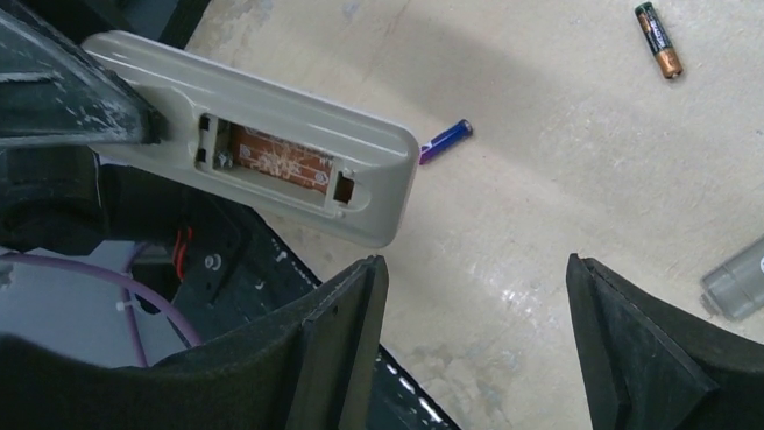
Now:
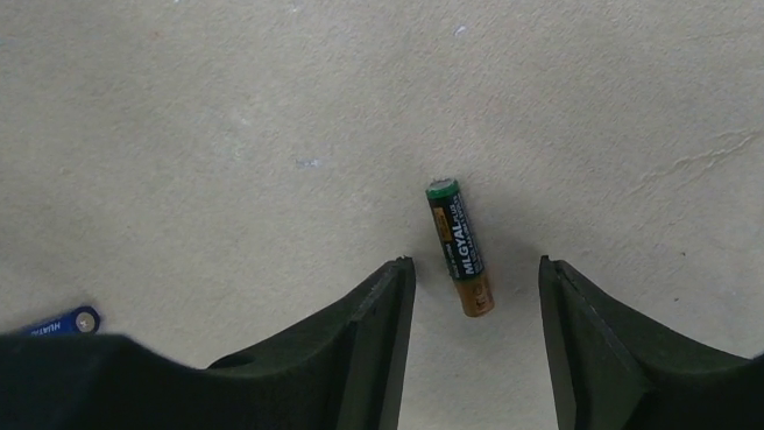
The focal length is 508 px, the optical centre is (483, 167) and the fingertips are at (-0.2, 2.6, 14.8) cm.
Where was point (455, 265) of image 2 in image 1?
[653, 42]
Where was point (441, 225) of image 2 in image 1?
[644, 23]
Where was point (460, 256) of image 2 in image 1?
[656, 38]
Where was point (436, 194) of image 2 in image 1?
[639, 7]
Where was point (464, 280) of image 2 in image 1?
[659, 51]
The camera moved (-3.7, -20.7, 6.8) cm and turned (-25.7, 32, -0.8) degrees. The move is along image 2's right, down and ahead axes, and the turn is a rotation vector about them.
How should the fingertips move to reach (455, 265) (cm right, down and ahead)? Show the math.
Same point in image 1: (653, 42)
Lens distortion: small
Corrected for the turn = (653, 42) rotated by (25.7, -32, 0.8) degrees = (365, -247)
Disparity in y = -247 − 265 = -512 px
Pixels from centre = -247 − 167 = -414 px
Depth = (focal length × move down − pixels from centre × move ahead) ÷ disparity = (508 × (-20.7) − (-414) × 6.8) ÷ (-512) = (-10515.6 − (-2815.2)) ÷ (-512) = -7700.4 ÷ (-512) = 15.0 cm
Right of the camera = (x − centre x) × depth ÷ focal length = (455 − 483) × 15.0 ÷ 508 = -0.8 cm
Down from the camera = (y − centre y) × depth ÷ focal length = (265 − 167) × 15.0 ÷ 508 = 2.9 cm
From the fingertips = (right, down, depth) − fingertips = (-0.8, 2.9, 15.0) − (-0.2, 2.6, 14.8) = (-0.6, 0.3, 0.2) cm
Between the fingers? yes
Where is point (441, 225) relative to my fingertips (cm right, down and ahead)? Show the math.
Same point in image 1: (644, 23)
Lens distortion: small
Corrected for the turn = (644, 23) rotated by (25.7, -32, 0.8) degrees = (355, -280)
Disparity in y = -280 − 225 = -505 px
Pixels from centre = -280 − 167 = -447 px
Depth = (focal length × move down − pixels from centre × move ahead) ÷ disparity = (508 × (-20.7) − (-447) × 6.8) ÷ (-505) = (-10515.6 − (-3039.6)) ÷ (-505) = -7476 ÷ (-505) = 14.8 cm
Right of the camera = (x − centre x) × depth ÷ focal length = (441 − 483) × 14.8 ÷ 508 = -1.2 cm
Down from the camera = (y − centre y) × depth ÷ focal length = (225 − 167) × 14.8 ÷ 508 = 1.7 cm
From the fingertips = (right, down, depth) − fingertips = (-1.2, 1.7, 14.8) − (-0.2, 2.6, 14.8) = (-1.0, -0.9, 0.0) cm
Between the fingers? maybe
